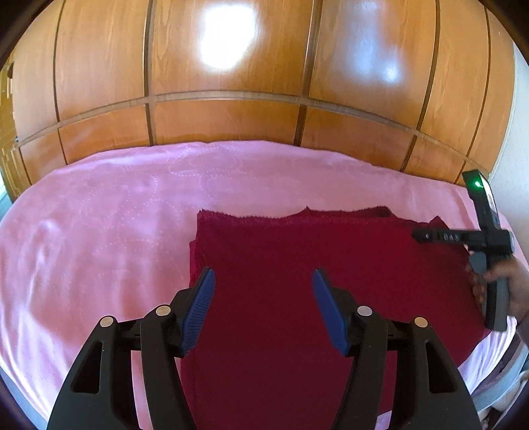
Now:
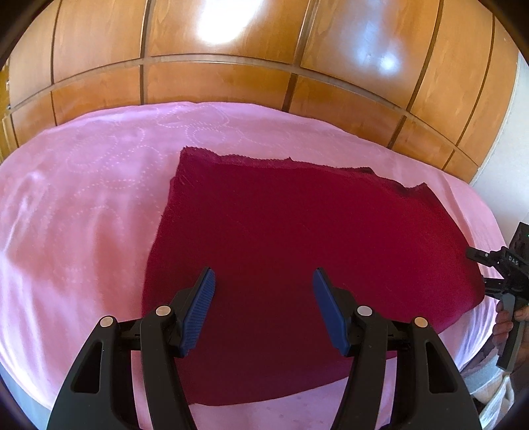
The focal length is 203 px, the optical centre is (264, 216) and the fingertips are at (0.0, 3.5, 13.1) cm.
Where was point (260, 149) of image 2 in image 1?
[277, 199]
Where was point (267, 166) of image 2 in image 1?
[286, 225]
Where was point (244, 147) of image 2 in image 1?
[260, 198]
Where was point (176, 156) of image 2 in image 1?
[193, 216]
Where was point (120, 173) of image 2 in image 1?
[137, 231]
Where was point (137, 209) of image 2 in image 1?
[160, 275]
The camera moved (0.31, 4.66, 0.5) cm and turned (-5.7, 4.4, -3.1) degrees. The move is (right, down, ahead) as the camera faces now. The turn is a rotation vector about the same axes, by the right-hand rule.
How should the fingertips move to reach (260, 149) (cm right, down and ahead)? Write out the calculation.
In image 1: (277, 199)
Lens distortion: small
With the camera's turn undone = (277, 199) rotated by (5.7, -4.4, 3.1) degrees = (263, 179)
Shift in y = 179 - 149 = 30 px
Pixels from centre = 179 - 216 = -37 px
Depth = (focal length · move down - pixels from centre · move ahead) / shift = (203 · 4.66 - (-37) · 0.5) / 30 = (945.98 - (-18.5)) / 30 = 964.48 / 30 = 32.1 cm
Right of the camera ≈ -0.6 cm
Down from the camera ≈ -11.0 cm
From the fingertips = (right, down, depth) - fingertips = (-0.6, -11.0, 32.1) - (0.0, 3.5, 13.1) = (-0.6, -14.5, 19.0) cm
Between the fingers? no
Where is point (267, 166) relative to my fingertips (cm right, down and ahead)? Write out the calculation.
In image 1: (286, 225)
Lens distortion: small
With the camera's turn undone = (286, 225) rotated by (5.7, -4.4, 3.1) degrees = (270, 206)
Shift in y = 206 - 166 = 40 px
Pixels from centre = 206 - 216 = -10 px
Depth = (focal length · move down - pixels from centre · move ahead) / shift = (203 · 4.66 - (-10) · 0.5) / 40 = (945.98 - (-5)) / 40 = 950.98 / 40 = 23.8 cm
Right of the camera = (x - centre x) · depth / focal length = (267 - 264) · 23.8 / 203 = 0.4 cm
Down from the camera = (y - centre y) · depth / focal length = (166 - 216) · 23.8 / 203 = -5.9 cm
From the fingertips = (right, down, depth) - fingertips = (0.4, -5.9, 23.8) - (0.0, 3.5, 13.1) = (0.4, -9.4, 10.7) cm
Between the fingers? no
